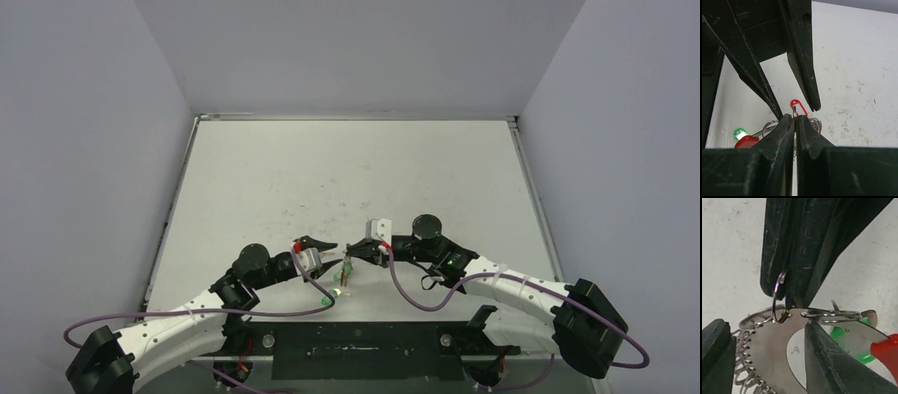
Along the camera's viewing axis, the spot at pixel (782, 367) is 0.171 m out.
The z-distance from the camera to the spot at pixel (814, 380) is 0.106 m.
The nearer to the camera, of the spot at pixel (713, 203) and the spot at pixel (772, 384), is the spot at pixel (772, 384).
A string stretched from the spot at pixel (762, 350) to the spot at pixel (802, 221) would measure 0.063 m.
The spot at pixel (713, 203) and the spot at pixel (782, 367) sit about 0.374 m from each other.
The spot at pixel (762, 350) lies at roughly 0.163 m from the camera.
